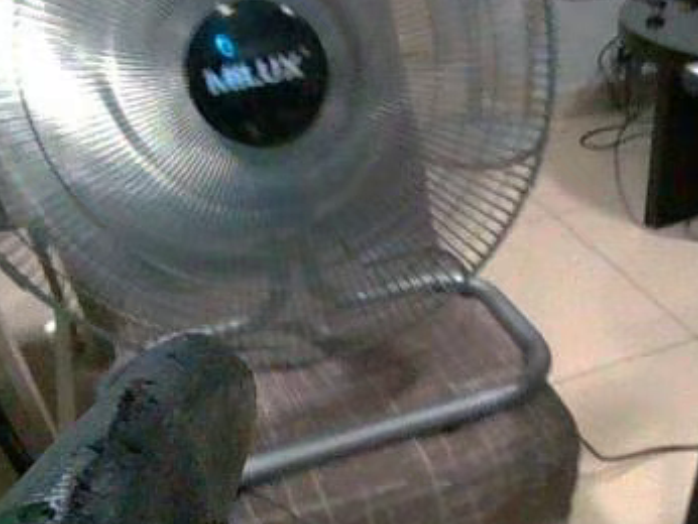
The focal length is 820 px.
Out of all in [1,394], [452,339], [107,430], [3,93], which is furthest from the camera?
[1,394]

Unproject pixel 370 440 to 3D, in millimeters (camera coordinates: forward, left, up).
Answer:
(663, -18, -147)

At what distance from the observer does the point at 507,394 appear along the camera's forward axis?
26.69 inches

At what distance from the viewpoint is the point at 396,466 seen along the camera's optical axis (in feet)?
2.124

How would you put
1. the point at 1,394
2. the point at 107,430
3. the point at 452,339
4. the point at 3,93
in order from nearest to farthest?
the point at 107,430 < the point at 3,93 < the point at 452,339 < the point at 1,394

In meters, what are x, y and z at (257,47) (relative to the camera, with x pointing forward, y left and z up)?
(0.550, 0.057, 0.138)

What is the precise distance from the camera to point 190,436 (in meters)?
0.083

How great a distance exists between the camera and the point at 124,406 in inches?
3.14

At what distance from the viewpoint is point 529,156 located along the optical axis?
61.7 cm

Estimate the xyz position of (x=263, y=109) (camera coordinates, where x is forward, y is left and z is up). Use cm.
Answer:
(55.9, 5.5, 10.0)

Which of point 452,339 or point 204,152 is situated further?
point 452,339

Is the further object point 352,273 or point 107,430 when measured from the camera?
point 352,273

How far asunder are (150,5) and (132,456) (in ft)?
1.731

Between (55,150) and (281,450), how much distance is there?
0.913ft

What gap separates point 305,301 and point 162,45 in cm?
21.4

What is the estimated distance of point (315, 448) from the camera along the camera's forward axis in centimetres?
66.0

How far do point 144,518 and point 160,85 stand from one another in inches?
20.74

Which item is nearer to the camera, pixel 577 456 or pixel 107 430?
pixel 107 430

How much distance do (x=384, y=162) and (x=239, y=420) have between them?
0.505m

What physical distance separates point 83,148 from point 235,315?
0.164 m

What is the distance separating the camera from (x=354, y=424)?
2.237ft

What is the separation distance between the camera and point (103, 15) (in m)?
0.563

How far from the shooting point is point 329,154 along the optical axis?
1.911 feet
